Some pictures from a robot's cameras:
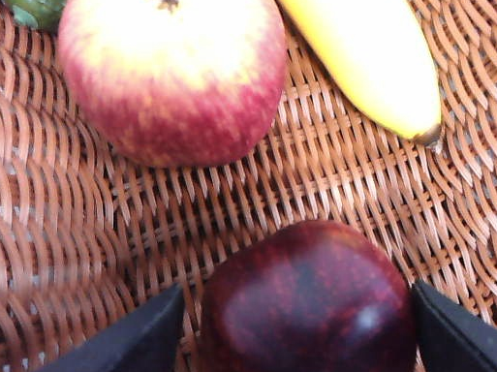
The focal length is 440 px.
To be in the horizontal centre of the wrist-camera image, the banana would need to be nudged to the left.
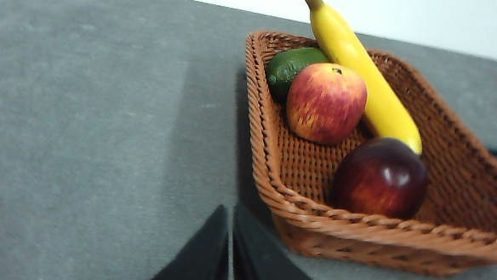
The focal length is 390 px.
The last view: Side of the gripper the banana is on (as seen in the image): right
